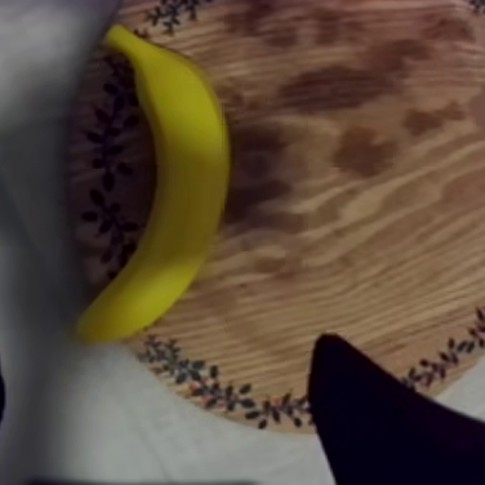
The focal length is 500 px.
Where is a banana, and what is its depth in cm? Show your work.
Pixel: (182, 168)
Edges: (146, 327), (172, 52)
Apparent size = sqrt((172 - 146)^2 + (327 - 52)^2) = 276 px
True size: about 12.4 cm
Depth = focal length * true size / apparent size = 500 * 12.4 / 276 = 22.5 cm
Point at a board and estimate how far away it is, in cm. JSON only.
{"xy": [372, 245], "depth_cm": 26.5}
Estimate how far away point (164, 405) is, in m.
0.284
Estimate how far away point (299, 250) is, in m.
0.262
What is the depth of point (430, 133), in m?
0.251
